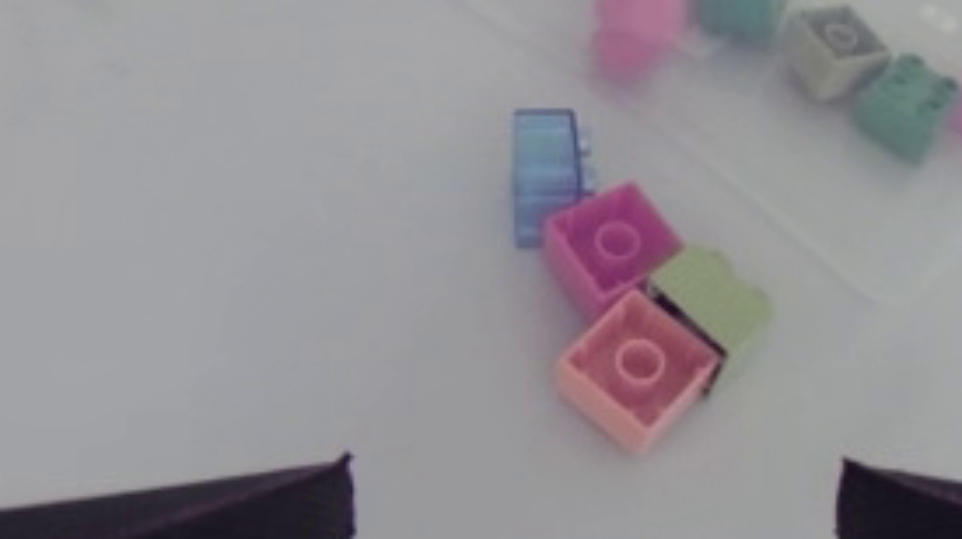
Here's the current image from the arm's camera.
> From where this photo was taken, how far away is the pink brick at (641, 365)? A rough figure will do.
about 217mm
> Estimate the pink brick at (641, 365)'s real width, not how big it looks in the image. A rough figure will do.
about 33mm
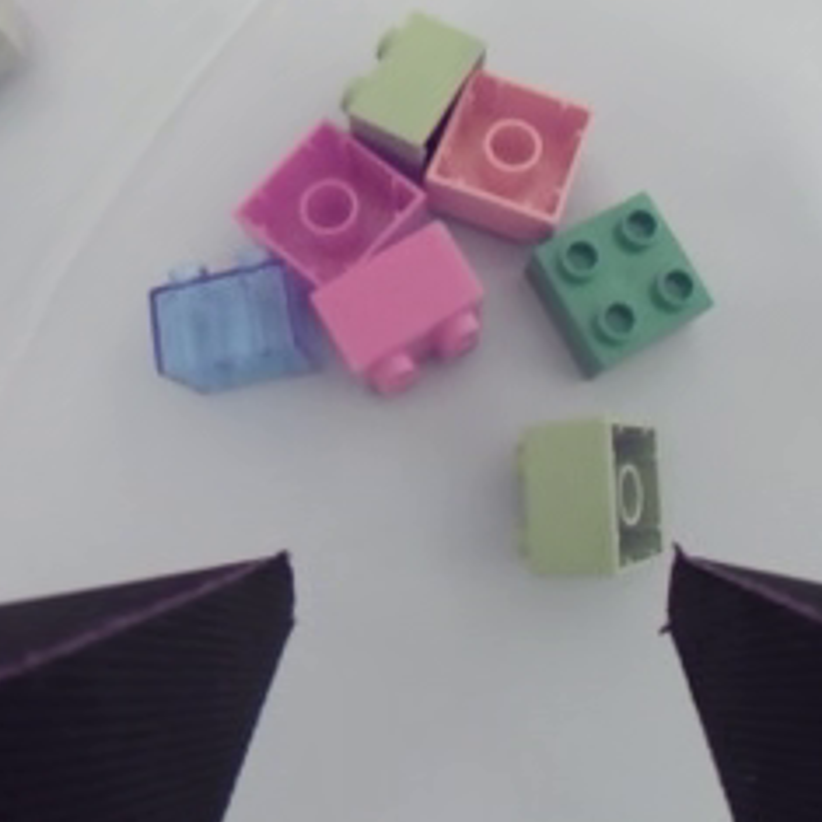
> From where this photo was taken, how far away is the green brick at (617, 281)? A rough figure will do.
about 177mm
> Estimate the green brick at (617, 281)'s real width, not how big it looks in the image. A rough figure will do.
about 34mm
